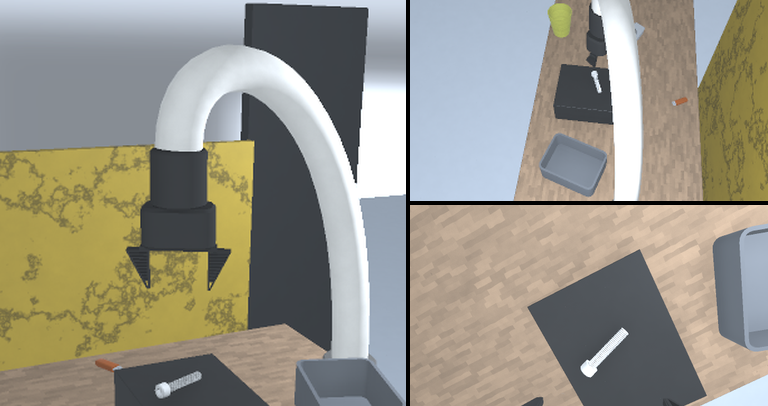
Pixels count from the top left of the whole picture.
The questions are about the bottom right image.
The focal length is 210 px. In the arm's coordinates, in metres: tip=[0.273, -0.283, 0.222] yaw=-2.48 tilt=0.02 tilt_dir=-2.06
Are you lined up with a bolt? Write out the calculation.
Bolt: at (603, 352)
Spot straight below the gripper: (601, 338)
Error right in the picture ≈ 0.002 m
Error up in the picture ≈ -0.013 m
Picture right, in the arm's axes = (cos(yaw), sin(yaw)) = (cos(-2.48), sin(-2.48)) = (-0.789, -0.614)
Picture up, in the arm's axes = (-sin(yaw), cos(yaw)) = (0.614, -0.789)
Move = error right · picture right + error up · picture up = 0.002 · (-0.789, -0.614) + (-0.013) · (0.614, -0.789) = (-0.010, 0.009) m
Goal = tip + move = (0.273, -0.283) + (-0.010, 0.009) = (0.263, -0.274) m
Length of the move = √((-0.010)² + 0.009²) = 0.013 m
Lined up (within 0.02 m)? 0.013 < 0.02, so yes
